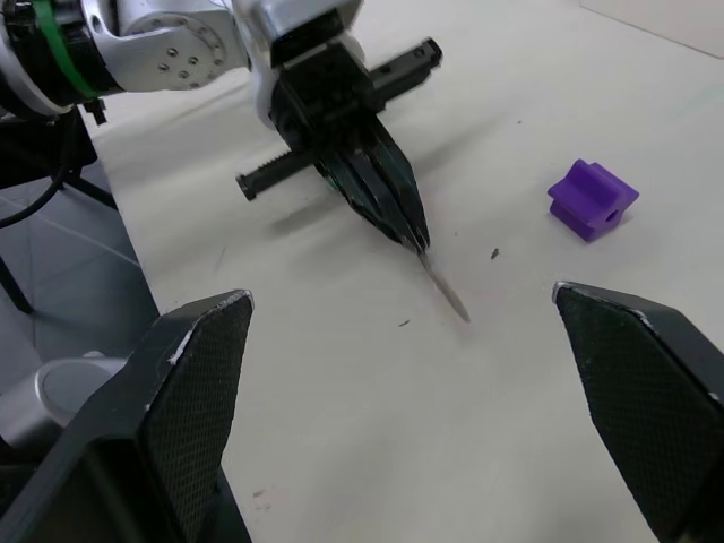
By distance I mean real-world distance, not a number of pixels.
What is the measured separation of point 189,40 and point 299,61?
7.9 cm

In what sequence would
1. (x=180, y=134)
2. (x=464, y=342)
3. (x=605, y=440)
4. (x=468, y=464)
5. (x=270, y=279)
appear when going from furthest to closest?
(x=180, y=134) → (x=270, y=279) → (x=464, y=342) → (x=468, y=464) → (x=605, y=440)

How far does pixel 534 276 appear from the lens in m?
0.22

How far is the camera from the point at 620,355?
3.08 inches

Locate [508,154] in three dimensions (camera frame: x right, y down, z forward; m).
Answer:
(0.092, -0.071, 0.276)

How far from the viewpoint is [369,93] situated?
20.7 centimetres

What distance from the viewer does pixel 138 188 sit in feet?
1.07

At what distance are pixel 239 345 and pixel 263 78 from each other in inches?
6.67

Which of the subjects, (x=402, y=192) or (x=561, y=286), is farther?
(x=402, y=192)

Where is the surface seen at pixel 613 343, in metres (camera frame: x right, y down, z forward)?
(0.046, 0.014, 0.080)

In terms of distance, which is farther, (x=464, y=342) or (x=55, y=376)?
(x=55, y=376)

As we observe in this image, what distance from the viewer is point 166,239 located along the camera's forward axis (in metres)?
0.29

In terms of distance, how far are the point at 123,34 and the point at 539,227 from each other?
0.811ft

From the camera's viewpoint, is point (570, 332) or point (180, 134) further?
point (180, 134)

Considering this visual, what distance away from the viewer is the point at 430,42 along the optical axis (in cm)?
22.6

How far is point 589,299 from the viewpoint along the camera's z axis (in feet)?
0.29

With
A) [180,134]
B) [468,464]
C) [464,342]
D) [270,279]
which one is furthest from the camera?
[180,134]

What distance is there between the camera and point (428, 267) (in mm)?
233

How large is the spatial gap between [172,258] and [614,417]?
25.5cm

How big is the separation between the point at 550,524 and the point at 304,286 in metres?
0.16

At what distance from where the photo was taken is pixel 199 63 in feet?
0.86

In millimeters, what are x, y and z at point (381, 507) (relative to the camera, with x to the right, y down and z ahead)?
(8, 92, 169)

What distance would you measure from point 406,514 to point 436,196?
169 millimetres
